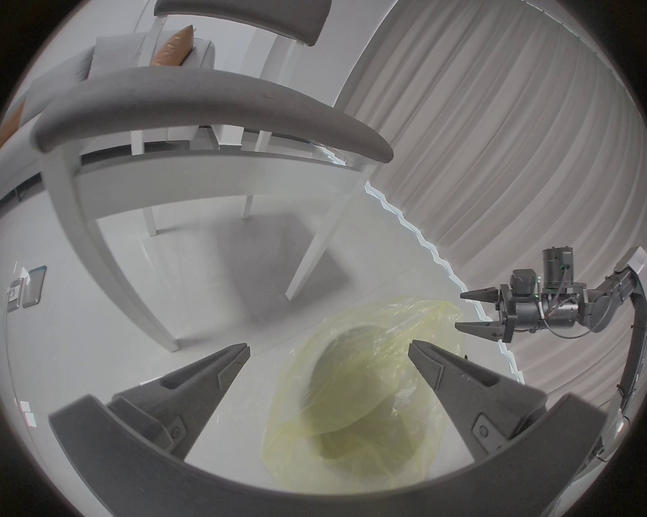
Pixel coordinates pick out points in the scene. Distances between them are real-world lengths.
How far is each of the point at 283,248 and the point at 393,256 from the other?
2.029ft

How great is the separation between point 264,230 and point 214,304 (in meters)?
0.340

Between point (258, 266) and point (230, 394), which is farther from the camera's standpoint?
point (258, 266)

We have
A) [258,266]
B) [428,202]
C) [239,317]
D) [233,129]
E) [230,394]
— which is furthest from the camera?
[428,202]

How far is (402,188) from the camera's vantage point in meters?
1.324

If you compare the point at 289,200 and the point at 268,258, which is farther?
the point at 289,200

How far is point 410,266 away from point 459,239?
0.540 metres

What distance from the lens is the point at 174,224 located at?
0.477 m

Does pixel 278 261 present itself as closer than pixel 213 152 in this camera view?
No

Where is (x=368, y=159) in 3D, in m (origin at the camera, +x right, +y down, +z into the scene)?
(0.063, -0.146, 0.226)

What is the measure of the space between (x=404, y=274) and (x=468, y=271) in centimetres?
67.9

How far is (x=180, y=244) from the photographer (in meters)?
0.449

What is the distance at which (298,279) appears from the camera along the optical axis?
1.424 feet

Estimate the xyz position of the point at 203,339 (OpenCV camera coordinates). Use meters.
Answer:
(-0.280, 0.185, 0.333)

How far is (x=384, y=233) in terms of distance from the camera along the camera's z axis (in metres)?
1.074

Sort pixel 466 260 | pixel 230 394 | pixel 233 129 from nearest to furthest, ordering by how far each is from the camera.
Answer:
pixel 230 394 < pixel 233 129 < pixel 466 260

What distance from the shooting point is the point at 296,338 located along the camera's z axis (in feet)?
1.436

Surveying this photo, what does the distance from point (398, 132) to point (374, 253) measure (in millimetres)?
1211

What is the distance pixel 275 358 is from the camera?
1.248 feet

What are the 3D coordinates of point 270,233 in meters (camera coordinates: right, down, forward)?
(-0.203, -0.100, 0.644)

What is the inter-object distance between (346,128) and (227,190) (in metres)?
0.125

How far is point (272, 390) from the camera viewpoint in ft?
1.078

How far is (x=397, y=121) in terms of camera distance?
1190mm
